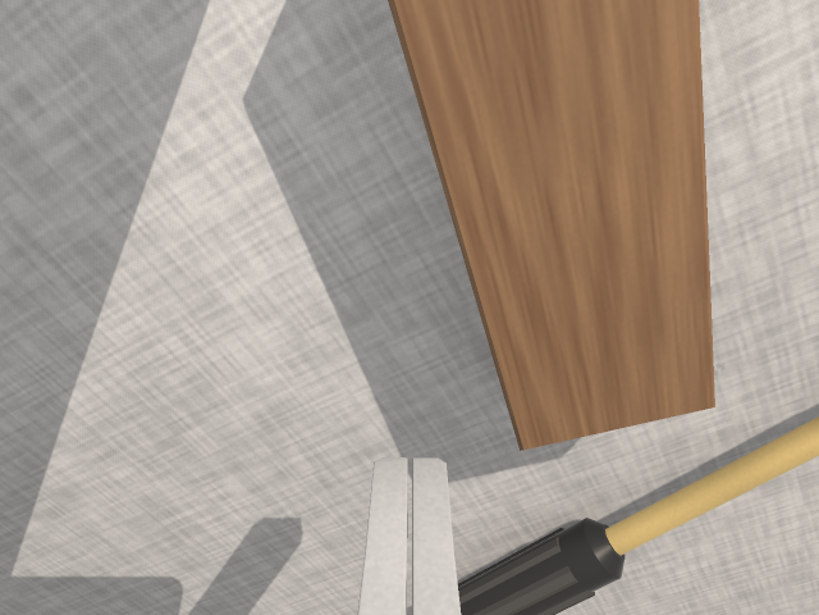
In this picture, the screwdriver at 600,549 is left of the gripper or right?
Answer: right
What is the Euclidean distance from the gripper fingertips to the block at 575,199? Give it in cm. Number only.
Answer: 4.6
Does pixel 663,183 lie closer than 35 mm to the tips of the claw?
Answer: no
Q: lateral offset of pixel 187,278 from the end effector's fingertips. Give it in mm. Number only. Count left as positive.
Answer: +40
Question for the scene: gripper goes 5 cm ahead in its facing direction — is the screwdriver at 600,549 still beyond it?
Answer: no
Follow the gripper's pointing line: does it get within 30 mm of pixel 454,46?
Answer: no
